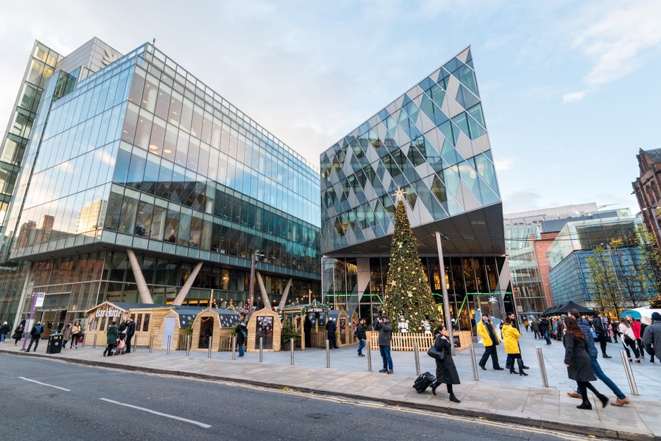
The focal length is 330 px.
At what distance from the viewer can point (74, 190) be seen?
3016 centimetres

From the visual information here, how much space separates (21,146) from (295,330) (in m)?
49.9

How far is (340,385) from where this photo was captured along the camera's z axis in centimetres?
1038

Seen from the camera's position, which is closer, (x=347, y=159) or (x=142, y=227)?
(x=142, y=227)

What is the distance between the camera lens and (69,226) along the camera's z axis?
29.2m

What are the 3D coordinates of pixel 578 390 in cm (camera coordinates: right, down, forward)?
(559, 381, 795)

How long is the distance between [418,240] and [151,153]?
2682 centimetres

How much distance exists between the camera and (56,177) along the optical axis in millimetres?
32913

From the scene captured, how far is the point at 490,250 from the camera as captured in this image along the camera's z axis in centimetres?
3456

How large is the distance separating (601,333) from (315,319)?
1542 centimetres

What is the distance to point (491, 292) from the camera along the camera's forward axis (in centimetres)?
3537

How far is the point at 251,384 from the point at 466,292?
2964 centimetres

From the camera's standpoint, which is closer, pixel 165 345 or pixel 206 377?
pixel 206 377

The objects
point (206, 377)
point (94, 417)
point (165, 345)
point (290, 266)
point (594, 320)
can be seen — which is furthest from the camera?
point (290, 266)

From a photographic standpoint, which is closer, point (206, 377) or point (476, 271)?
point (206, 377)

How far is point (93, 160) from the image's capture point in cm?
2987

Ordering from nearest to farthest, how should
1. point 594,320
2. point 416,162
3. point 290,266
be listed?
1. point 594,320
2. point 416,162
3. point 290,266

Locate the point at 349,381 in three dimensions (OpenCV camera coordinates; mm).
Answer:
(579, 5116, 10964)

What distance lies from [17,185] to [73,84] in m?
14.6

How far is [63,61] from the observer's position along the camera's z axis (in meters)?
45.3

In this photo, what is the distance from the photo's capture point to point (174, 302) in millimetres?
33213

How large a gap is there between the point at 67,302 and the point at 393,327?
29516mm

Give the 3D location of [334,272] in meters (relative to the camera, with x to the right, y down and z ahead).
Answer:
(0.39, 5.91, 38.93)
